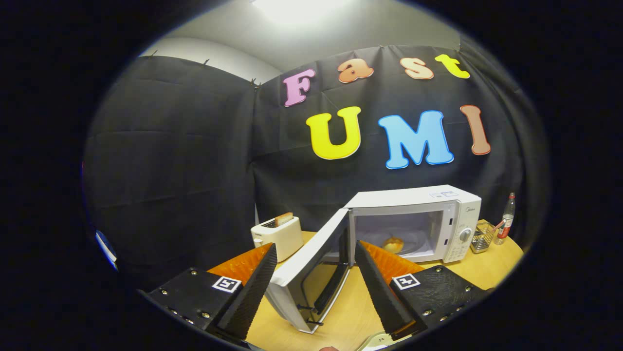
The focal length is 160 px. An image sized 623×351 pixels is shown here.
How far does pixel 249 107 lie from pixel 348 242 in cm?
113.6

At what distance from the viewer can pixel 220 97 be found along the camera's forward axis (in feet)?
2.469

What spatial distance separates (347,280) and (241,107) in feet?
4.007

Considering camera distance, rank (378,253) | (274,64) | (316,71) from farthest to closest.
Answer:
(274,64) → (316,71) → (378,253)

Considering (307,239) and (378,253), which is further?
(307,239)

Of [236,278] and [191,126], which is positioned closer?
[236,278]

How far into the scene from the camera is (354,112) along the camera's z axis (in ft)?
2.454

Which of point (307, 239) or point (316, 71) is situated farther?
point (316, 71)

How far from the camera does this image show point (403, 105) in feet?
2.034

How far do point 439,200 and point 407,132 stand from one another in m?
0.469

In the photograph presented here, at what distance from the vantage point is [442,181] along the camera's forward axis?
57.3 centimetres

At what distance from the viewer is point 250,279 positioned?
0.260 feet

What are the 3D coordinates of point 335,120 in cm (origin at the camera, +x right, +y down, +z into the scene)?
(10.7, -38.0, 79.7)

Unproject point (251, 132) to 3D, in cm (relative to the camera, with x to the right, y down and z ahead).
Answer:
(-43.9, -38.9, 99.0)

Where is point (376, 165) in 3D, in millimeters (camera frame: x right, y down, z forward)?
(293, -87, 726)

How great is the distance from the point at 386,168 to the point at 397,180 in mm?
84

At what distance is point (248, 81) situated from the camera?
93.4cm

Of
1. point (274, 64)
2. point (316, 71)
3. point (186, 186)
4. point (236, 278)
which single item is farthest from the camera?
point (274, 64)

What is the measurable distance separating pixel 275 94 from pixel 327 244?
1143mm

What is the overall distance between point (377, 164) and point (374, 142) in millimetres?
127

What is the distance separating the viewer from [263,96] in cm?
99.1

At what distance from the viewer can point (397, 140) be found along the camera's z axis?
666mm

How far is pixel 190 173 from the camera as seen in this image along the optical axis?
627mm
